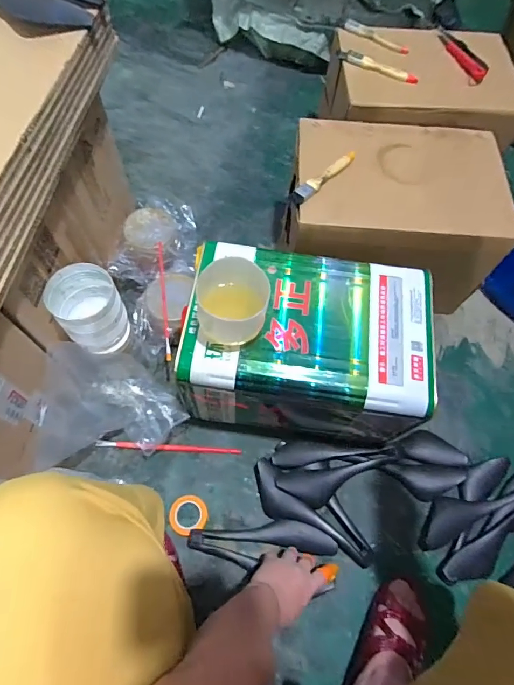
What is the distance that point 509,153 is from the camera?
1.058m

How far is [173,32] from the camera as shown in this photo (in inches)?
47.15

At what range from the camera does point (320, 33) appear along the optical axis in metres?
1.064

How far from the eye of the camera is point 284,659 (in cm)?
63.8

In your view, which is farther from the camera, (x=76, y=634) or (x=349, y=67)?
(x=349, y=67)

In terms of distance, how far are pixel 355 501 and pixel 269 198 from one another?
26.35 inches

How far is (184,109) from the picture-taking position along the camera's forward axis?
1067mm

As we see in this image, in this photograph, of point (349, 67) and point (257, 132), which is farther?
point (257, 132)

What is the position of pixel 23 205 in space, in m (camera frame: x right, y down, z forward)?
(-0.279, -0.164, 0.495)

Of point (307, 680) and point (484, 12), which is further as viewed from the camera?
point (484, 12)

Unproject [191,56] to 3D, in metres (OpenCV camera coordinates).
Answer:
(-0.182, -0.798, 1.155)

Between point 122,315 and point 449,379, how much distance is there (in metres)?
0.614

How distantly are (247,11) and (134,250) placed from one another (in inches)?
30.99

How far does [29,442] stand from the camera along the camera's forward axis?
600 millimetres

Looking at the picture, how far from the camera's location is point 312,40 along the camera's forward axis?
1.064m

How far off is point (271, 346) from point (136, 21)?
47.76 inches

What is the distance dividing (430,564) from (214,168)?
932mm

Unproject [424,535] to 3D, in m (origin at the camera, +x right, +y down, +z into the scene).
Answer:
(0.283, 0.325, 0.701)

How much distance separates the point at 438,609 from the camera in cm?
64.6

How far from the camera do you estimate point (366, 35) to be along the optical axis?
2.707 feet

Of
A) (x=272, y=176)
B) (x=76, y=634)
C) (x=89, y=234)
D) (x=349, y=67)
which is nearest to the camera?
(x=76, y=634)

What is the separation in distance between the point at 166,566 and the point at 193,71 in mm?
1222

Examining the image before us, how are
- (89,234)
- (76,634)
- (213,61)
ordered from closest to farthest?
(76,634)
(89,234)
(213,61)
